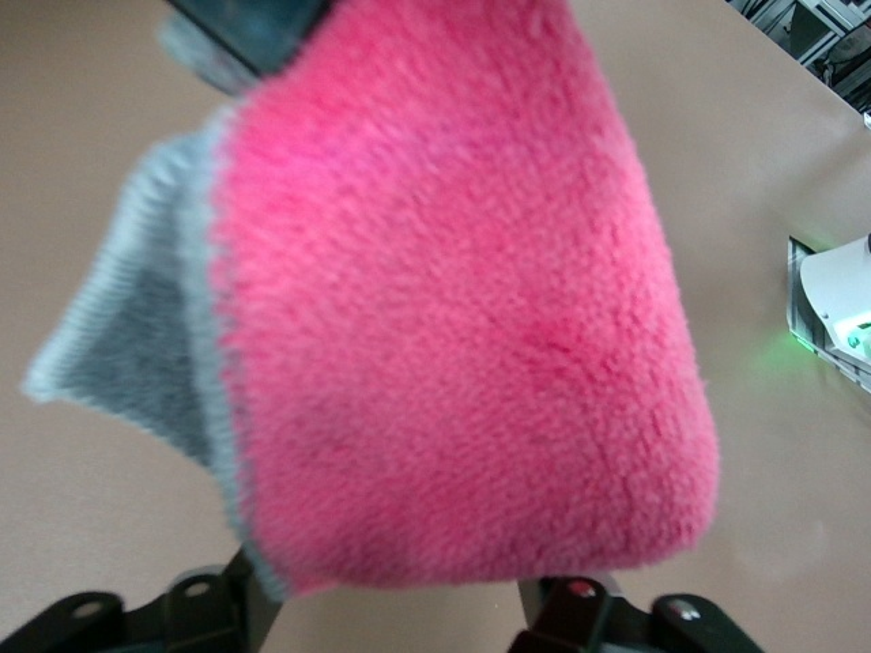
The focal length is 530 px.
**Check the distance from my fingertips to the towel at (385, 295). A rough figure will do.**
Something like 11 centimeters.

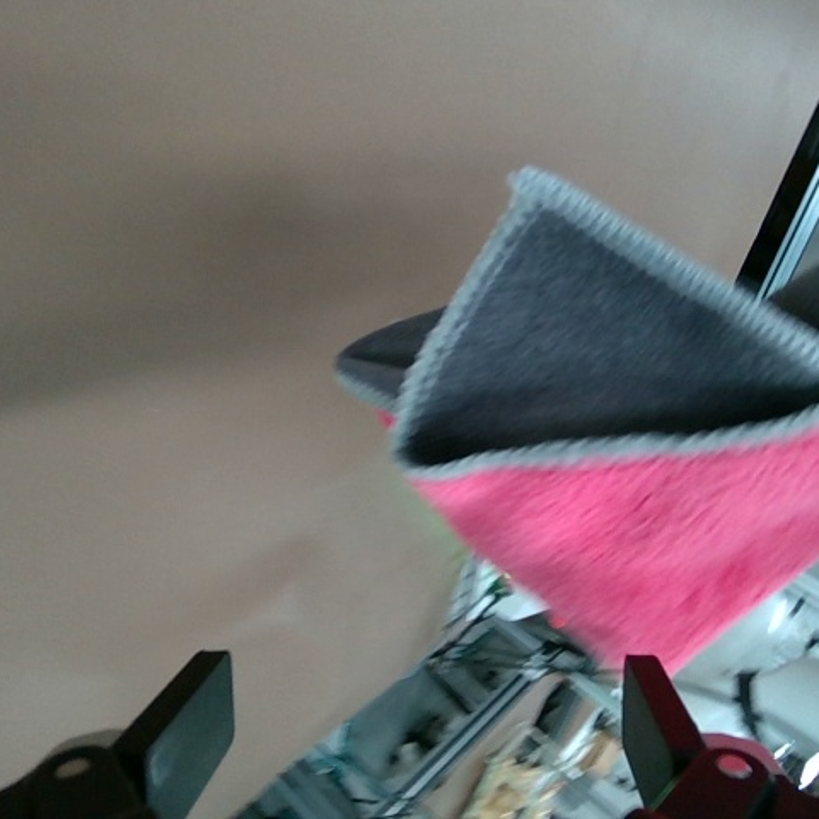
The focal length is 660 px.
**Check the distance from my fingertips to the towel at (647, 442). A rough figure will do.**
Something like 9 centimeters.

